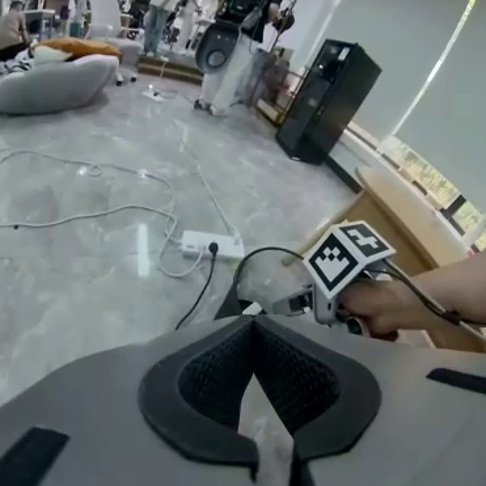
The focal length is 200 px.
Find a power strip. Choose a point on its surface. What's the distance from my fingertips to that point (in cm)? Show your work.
Where the fingertips would meet: at (262, 310), depth ≈ 11.0 cm
Power strip: at (194, 241), depth ≈ 65.5 cm
Ahead = object depth − fingertip depth = 65.5 − 11.0 = 54.5 cm
Right of the fingertips ≈ -19.1 cm
Down from the fingertips ≈ 2.3 cm
Total distance = √(ahead² + right² + down²) = √(54.5² + (-19.1)² + 2.3²) = 57.8 cm
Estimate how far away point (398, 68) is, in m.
1.354
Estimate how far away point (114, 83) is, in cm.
155.8
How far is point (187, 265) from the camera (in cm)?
61.5
